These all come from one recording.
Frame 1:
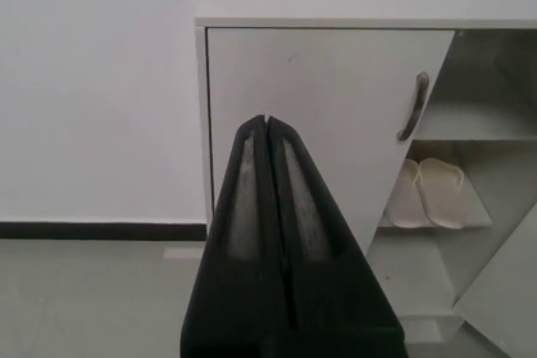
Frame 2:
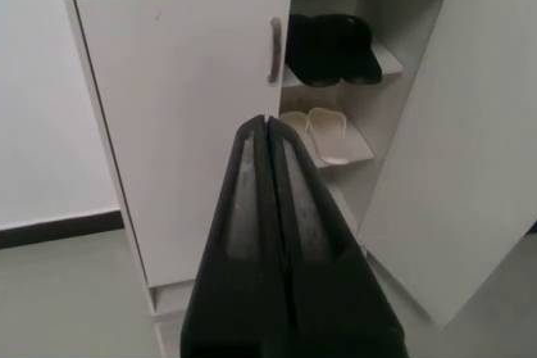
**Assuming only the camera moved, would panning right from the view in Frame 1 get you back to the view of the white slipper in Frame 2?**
yes

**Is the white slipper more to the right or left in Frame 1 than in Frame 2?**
right

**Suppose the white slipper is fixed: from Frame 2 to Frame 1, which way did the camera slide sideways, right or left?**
left

